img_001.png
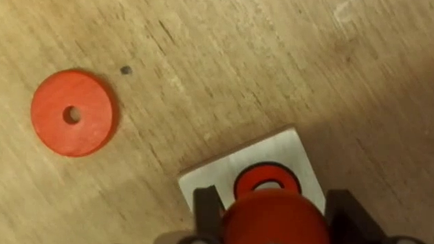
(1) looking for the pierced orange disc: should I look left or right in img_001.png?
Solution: left
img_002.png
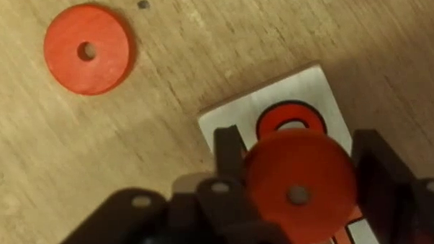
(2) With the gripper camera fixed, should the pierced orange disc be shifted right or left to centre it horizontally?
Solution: right
